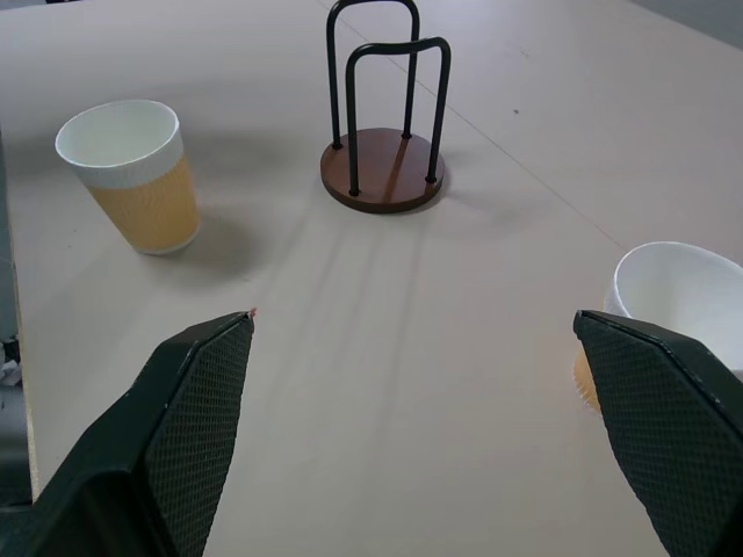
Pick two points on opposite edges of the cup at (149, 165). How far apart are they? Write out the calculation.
Actual size ≈ 6.6 cm
Opposite edges: (100, 204), (182, 140)
Size in pixels = √((182 - 100)² + (204 - 140)²) = 104 px
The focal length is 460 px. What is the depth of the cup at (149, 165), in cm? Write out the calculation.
Distance from the camera = focal length × actual size / size in pixels = 460 × 6.6 / 104 = 29.2 cm
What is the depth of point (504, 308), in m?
0.30
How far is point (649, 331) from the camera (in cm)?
8.2
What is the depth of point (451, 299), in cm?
30.5
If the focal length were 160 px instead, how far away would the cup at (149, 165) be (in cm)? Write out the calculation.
Distance from the camera = focal length × actual size / size in pixels = 160 × 6.6 / 104 = 10.2 cm
